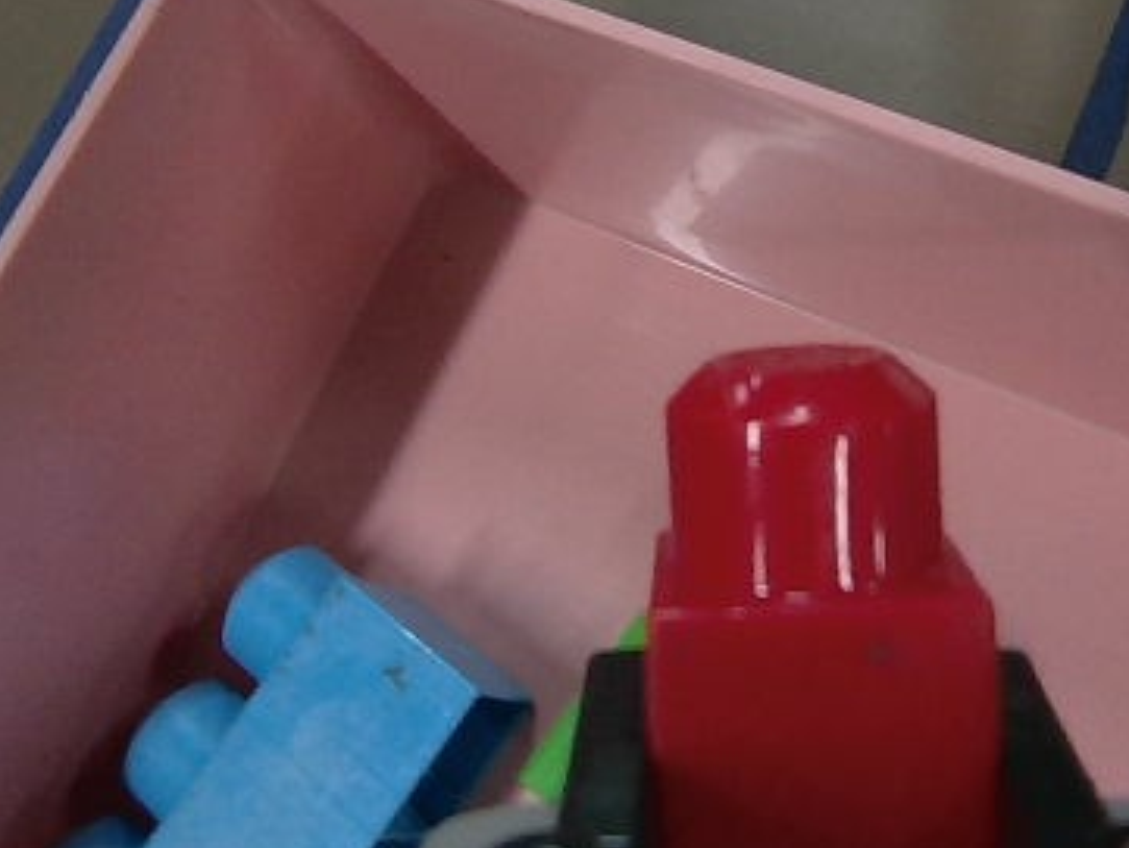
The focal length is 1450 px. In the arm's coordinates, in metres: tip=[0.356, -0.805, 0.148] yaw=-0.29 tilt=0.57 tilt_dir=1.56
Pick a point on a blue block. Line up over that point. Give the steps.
Blue block: pixel (314, 777)
Spot straight below the gripper: (807, 739)
Gap right in the image: about -0.106 m
Gap up in the image: about 0.005 m, after correcting for the viewing angle (in raw pixels, the point is below the landing spot)
Image right, in the arm's axes = (cos(yaw), sin(yaw)) = (cos(-0.29), sin(-0.29)) = (0.958, -0.286)
Image up, in the arm's axes = (-sin(yaw), cos(yaw)) = (0.286, 0.958)
Move = gap right * image right + gap up * image up = -0.106 * (0.958, -0.286) + 0.005 * (0.286, 0.958) = (-0.100, 0.035) m
New position = tip + move = (0.356, -0.805) + (-0.100, 0.035) = (0.256, -0.770) m
Distance to move = sqrt((-0.100)^2 + 0.035^2) = 0.106 m
Lined up already (within 0.02 m)? 0.106 >= 0.02, so no
